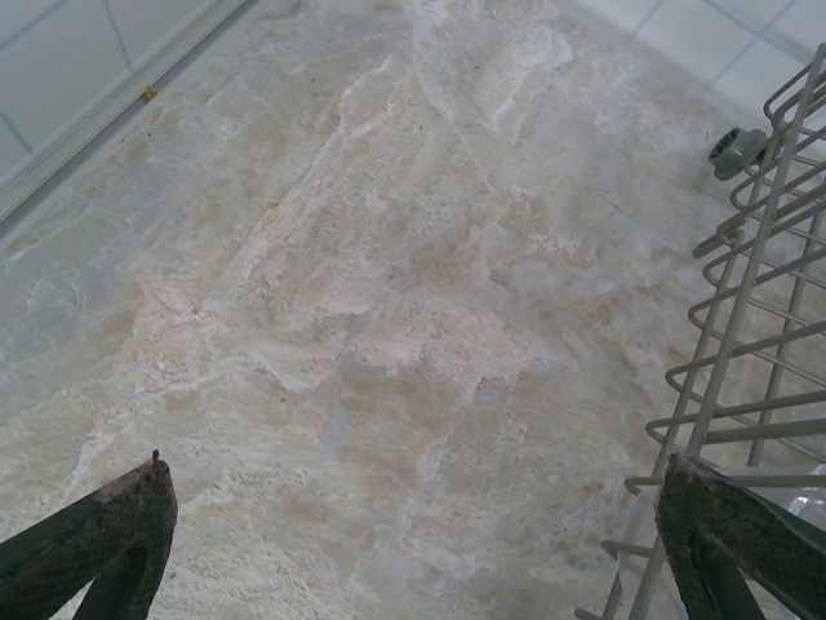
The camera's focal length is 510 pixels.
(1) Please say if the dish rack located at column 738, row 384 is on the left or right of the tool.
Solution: Right!
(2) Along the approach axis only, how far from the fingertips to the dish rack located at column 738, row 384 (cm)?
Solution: Still 17.7 cm.
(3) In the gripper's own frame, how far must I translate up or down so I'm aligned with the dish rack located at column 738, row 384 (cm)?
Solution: It's 10.3 cm down in the gripper's frame.
